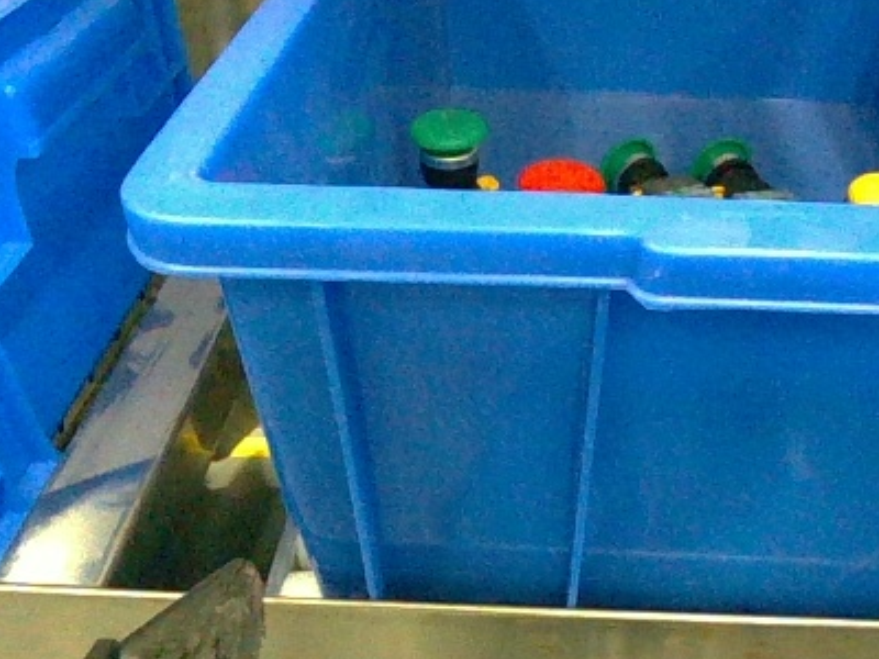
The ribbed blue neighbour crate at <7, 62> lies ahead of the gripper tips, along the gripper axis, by 25.6 cm.
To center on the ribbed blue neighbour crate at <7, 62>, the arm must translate left.
